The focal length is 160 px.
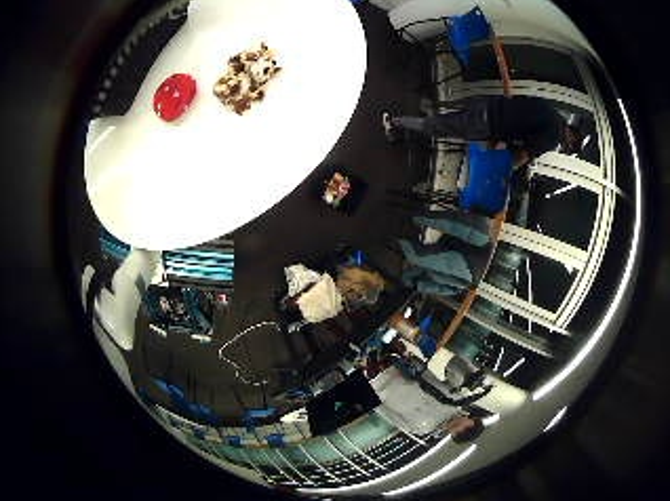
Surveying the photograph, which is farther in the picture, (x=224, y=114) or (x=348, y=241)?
(x=348, y=241)

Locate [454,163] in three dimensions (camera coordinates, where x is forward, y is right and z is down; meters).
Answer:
(1.577, 1.654, -1.139)

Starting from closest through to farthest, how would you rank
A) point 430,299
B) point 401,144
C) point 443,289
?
point 443,289 < point 401,144 < point 430,299

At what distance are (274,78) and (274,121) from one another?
11.4 centimetres

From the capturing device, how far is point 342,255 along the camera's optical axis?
1472 millimetres

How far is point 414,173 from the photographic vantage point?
5.133 ft

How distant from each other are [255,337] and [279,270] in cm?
92.6

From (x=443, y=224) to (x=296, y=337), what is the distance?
165.8 cm

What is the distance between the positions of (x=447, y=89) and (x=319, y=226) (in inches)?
106.28

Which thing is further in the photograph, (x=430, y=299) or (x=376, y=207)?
(x=430, y=299)

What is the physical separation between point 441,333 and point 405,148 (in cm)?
375.3

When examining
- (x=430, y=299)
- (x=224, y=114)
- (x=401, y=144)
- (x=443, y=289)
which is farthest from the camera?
(x=430, y=299)

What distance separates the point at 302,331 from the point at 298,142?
1.427m

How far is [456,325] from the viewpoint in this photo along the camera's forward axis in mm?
1594

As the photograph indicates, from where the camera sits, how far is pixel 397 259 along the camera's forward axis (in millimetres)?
2037

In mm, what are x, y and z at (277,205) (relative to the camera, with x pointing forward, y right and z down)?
(1039, -408, -298)

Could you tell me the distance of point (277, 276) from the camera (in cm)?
128.0

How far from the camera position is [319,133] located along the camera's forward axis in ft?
1.099

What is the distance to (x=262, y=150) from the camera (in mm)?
301

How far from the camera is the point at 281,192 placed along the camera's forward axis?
1.214 feet

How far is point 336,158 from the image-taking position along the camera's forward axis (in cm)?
107.7

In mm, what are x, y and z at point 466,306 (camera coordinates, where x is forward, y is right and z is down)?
(1446, 1469, 742)

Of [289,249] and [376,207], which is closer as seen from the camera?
[289,249]
